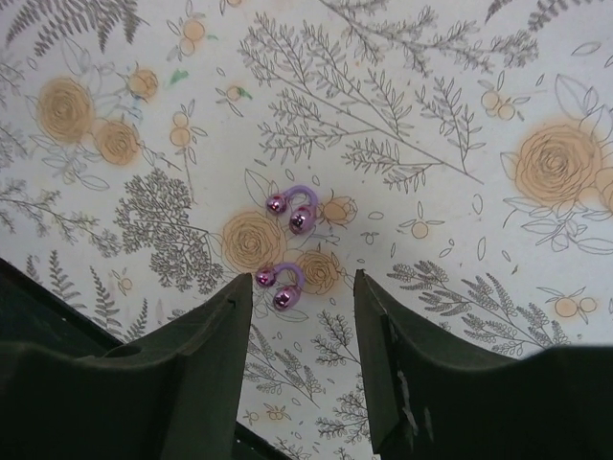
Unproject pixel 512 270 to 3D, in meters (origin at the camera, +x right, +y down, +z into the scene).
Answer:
(0.113, 0.020, 0.206)

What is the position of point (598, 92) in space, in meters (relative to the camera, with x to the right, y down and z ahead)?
(0.147, -0.071, 0.188)

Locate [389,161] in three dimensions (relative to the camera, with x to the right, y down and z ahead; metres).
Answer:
(0.046, -0.040, 0.208)

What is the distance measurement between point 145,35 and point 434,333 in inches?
9.11

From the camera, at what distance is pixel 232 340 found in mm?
106

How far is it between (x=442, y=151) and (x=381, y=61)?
5.9 centimetres

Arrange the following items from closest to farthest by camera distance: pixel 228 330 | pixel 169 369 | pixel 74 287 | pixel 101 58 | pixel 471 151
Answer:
pixel 169 369 < pixel 228 330 < pixel 471 151 < pixel 101 58 < pixel 74 287

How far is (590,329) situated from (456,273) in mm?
77

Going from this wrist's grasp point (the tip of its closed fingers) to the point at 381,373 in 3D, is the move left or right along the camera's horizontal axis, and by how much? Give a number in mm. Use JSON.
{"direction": "right", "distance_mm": 20}

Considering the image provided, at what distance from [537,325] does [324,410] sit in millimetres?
135

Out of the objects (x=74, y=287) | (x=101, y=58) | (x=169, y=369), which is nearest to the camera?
(x=169, y=369)

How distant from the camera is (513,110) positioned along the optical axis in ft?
0.639

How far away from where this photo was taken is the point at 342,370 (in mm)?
229

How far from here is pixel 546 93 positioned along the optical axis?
191 millimetres

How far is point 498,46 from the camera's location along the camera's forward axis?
19.2cm

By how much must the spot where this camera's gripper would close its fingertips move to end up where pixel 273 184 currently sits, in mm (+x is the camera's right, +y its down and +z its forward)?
(-18, -48, 72)

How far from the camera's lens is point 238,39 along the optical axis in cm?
21.3

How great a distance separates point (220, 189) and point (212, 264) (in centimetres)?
4.7

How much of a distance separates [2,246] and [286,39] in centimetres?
23.6

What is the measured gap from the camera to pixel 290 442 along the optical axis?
24.2 centimetres

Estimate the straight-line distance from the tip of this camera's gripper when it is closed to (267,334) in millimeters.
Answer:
98

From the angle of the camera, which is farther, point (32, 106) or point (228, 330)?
point (32, 106)

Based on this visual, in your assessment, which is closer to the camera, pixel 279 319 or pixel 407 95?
pixel 407 95

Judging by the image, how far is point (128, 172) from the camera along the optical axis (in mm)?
235

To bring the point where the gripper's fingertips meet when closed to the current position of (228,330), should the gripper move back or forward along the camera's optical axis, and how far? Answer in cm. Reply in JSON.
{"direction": "back", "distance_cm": 4.8}

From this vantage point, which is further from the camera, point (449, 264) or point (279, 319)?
point (279, 319)

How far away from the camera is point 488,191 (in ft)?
0.663
